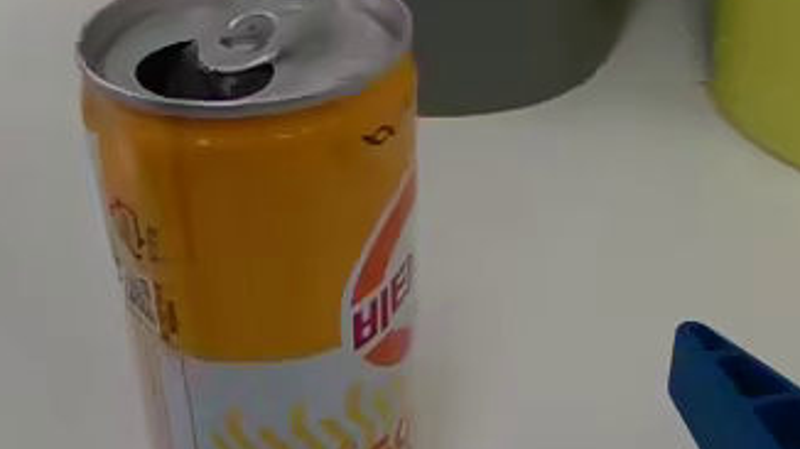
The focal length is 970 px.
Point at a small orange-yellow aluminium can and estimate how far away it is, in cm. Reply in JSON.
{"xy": [258, 175], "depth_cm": 13.1}
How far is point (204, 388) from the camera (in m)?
0.150
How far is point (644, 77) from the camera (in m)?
0.411
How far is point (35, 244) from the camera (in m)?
0.326
